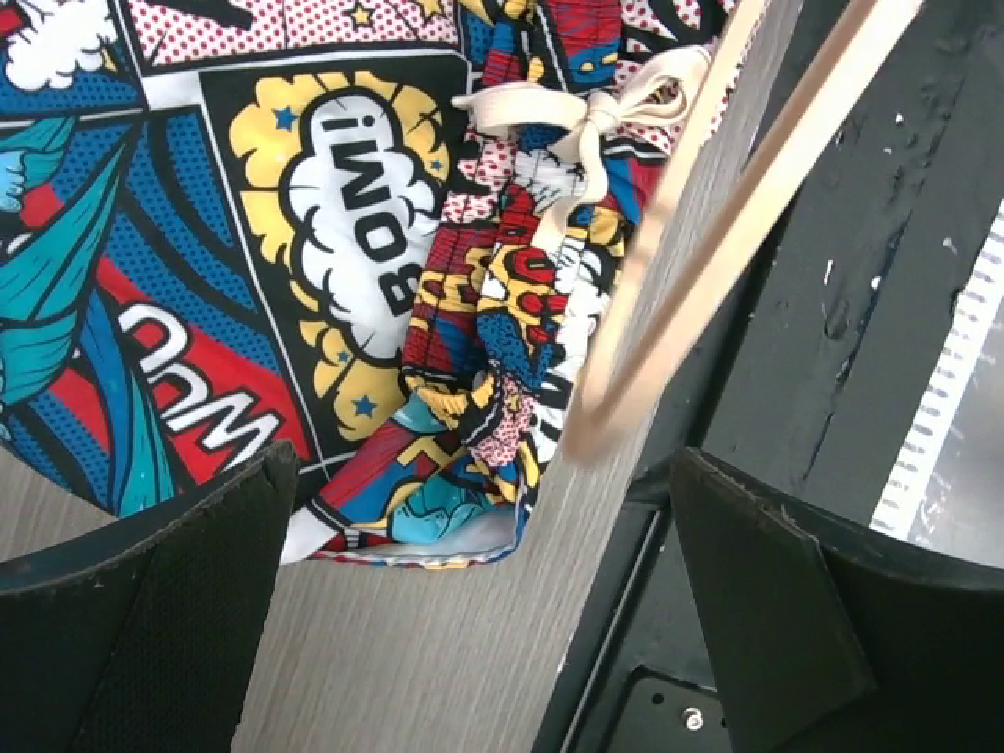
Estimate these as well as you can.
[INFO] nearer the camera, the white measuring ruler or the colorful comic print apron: colorful comic print apron
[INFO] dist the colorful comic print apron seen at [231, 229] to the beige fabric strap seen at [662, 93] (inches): 8
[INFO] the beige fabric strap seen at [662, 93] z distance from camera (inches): 12
